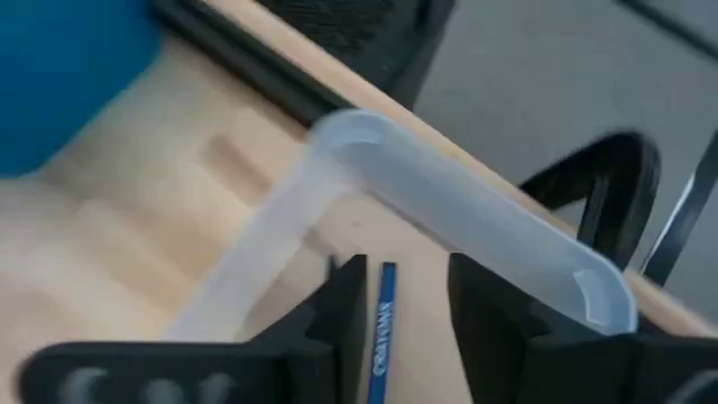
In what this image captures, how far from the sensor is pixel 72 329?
16.8 cm

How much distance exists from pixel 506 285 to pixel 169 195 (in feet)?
0.57

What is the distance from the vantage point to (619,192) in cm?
16.1

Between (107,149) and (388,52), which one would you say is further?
(388,52)

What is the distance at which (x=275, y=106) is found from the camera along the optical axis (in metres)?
0.21

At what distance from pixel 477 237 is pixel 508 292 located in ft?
0.24

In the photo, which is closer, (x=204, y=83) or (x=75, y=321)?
(x=75, y=321)

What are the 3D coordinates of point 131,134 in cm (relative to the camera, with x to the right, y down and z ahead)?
(-12.6, -3.8, 19.5)

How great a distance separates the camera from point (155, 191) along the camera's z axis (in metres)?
0.19

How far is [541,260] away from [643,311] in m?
0.10

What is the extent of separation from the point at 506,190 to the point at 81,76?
216mm

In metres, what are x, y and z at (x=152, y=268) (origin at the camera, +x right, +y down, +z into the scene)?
(-0.105, 0.032, 0.178)

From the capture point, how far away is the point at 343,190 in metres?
0.20

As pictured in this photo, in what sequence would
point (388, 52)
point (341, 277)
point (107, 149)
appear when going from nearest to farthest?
1. point (341, 277)
2. point (107, 149)
3. point (388, 52)

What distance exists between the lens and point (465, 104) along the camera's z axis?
3.671 feet

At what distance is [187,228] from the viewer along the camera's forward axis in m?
0.18

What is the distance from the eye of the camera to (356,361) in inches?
3.32
